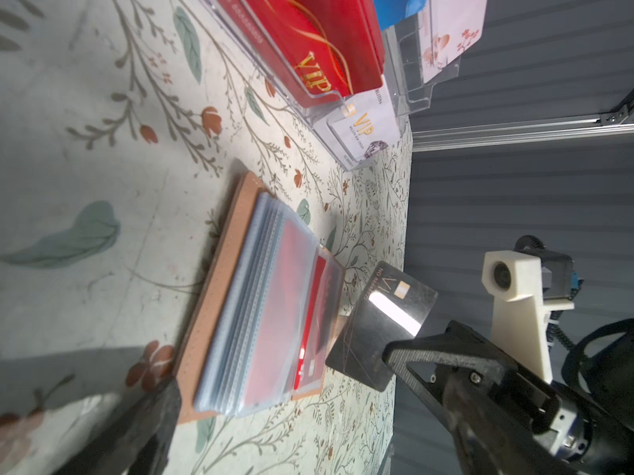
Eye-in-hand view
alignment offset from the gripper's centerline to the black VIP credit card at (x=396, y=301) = right by 6.6 cm; down by 4.2 cm
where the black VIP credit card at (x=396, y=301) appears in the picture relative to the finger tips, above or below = above
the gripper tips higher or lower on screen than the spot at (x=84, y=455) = higher
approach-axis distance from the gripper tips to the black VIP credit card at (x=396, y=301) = 9.7 cm
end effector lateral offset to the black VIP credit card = right by 6.6 cm
